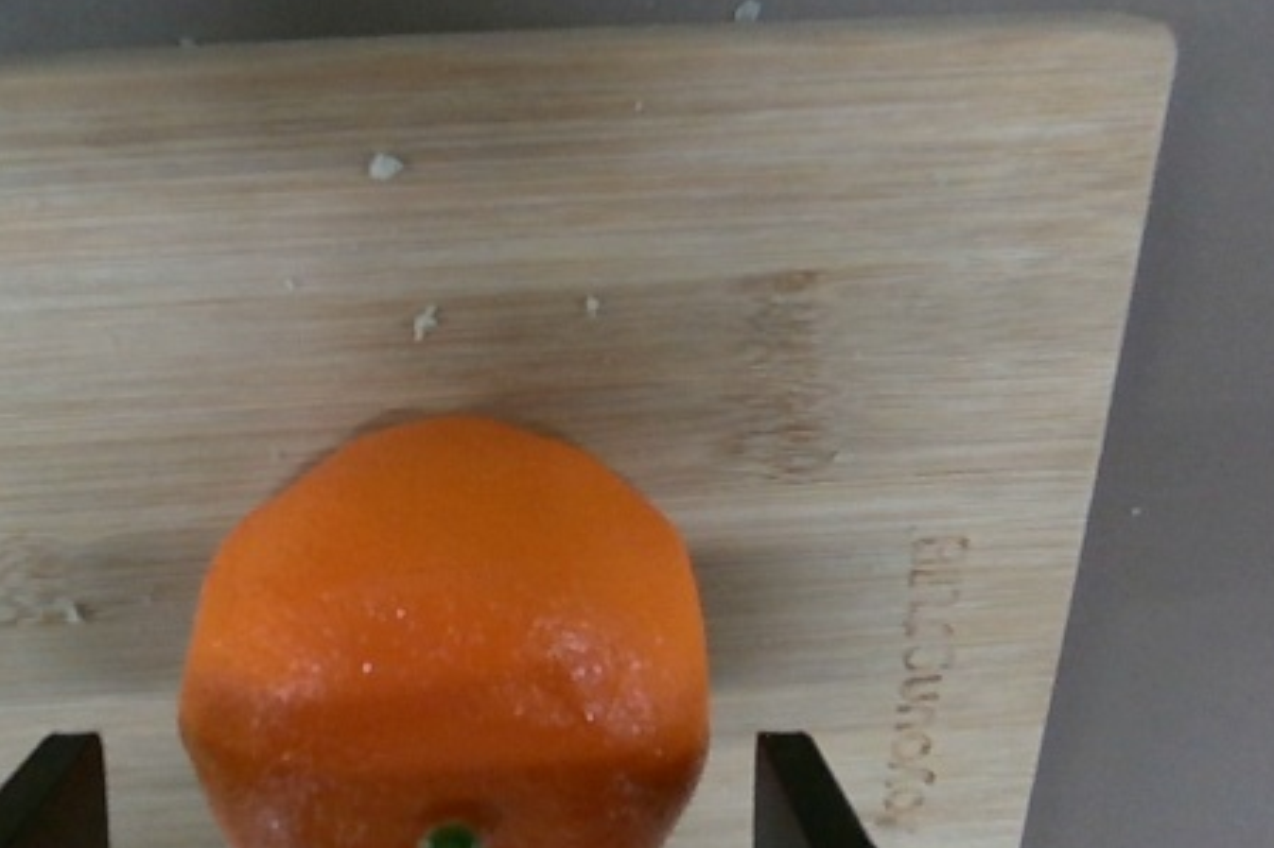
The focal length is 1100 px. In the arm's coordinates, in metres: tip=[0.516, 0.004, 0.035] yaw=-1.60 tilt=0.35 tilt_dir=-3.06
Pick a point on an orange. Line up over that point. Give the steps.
Orange: pixel (446, 684)
Where the gripper would land: (433, 756)
Error right in the image ≈ 0.003 m
Error up in the image ≈ 0.035 m
Image right, in the arm's axes = (cos(yaw), sin(yaw)) = (cos(-1.60), sin(-1.60)) = (-0.029, -1.000)
Image up, in the arm's axes = (-sin(yaw), cos(yaw)) = (1.000, -0.029)
Move = error right × image right + error up × image up = 0.003 × (-0.029, -1.000) + 0.035 × (1.000, -0.029) = (0.035, -0.004) m
Goal = tip + move = (0.516, 0.004) + (0.035, -0.004) = (0.551, 0.000) m
Distance to move = √(0.035² + (-0.004)²) = 0.035 m
Already lined up (within 0.02 m)? 0.035 ≥ 0.02, so no
